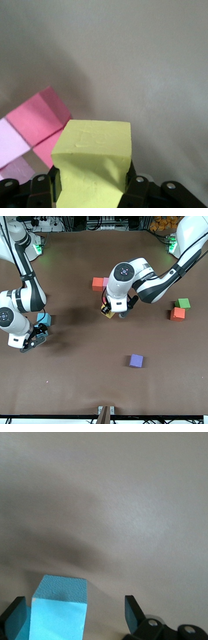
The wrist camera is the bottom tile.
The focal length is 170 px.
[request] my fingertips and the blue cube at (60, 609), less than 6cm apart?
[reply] Yes.
